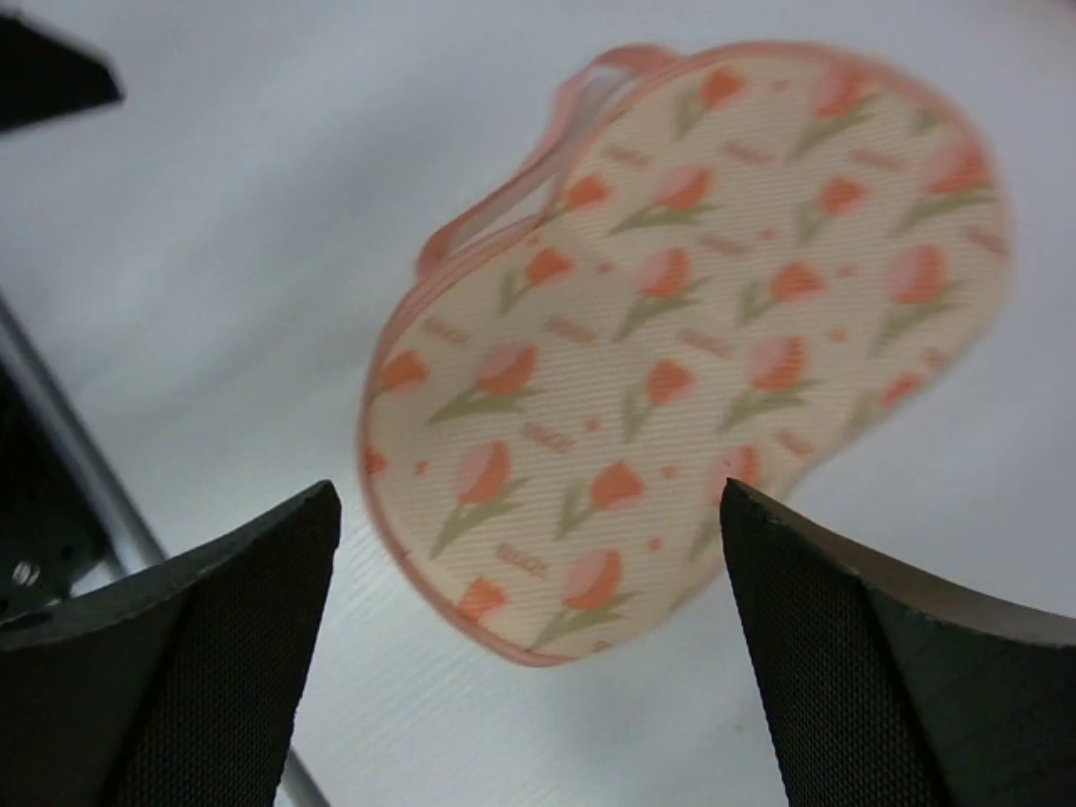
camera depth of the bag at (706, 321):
281 mm
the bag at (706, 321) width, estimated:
214 mm
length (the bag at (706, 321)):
311 mm
